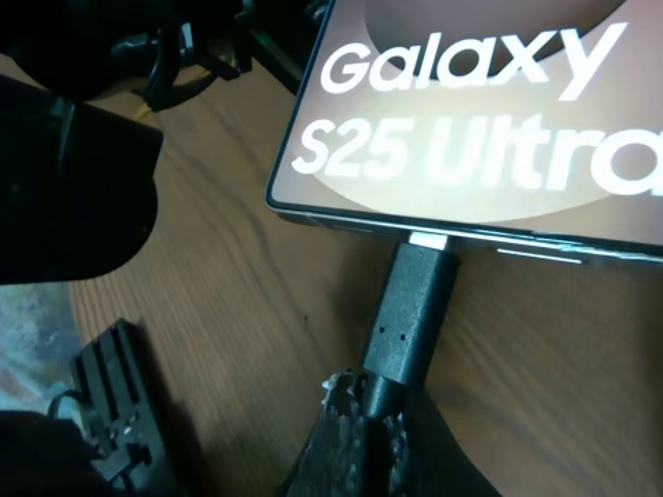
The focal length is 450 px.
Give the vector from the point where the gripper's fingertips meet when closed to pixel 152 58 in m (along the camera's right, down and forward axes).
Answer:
(-0.066, -0.098, 0.058)

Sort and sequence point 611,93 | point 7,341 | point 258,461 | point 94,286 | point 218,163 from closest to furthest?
point 611,93
point 258,461
point 94,286
point 218,163
point 7,341

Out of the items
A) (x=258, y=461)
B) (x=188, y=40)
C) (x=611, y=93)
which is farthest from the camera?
(x=258, y=461)

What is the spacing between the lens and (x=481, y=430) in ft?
0.90

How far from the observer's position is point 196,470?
34.0 cm

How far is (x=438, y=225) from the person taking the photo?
0.07m

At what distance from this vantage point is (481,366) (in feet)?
0.97

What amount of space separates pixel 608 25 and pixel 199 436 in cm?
37.0

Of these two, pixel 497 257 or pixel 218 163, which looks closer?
pixel 497 257

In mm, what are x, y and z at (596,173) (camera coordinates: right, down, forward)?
(39, -11, 62)

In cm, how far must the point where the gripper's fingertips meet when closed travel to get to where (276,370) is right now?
27.6

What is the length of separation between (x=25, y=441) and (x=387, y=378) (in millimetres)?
209

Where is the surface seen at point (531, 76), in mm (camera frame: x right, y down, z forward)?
(34, -29, 72)

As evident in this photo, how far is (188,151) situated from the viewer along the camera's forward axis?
1.930 ft

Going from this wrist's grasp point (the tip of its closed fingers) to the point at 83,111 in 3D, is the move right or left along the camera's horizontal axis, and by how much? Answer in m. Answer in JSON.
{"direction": "left", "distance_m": 0.090}

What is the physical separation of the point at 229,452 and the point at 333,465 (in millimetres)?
308

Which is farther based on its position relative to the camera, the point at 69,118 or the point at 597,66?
the point at 69,118

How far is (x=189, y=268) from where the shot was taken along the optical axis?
46.4 cm

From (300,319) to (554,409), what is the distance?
20.1 cm

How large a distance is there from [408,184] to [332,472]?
48 mm

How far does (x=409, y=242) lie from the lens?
0.08m

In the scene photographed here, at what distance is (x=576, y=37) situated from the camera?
0.07m

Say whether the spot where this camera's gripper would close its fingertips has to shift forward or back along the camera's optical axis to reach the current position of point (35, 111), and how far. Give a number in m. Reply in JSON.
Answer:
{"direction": "forward", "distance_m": 0.057}

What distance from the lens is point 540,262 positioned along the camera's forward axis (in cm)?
31.9

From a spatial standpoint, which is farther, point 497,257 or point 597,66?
point 497,257

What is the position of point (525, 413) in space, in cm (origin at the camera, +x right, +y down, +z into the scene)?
(12.1, 10.3, 27.1)
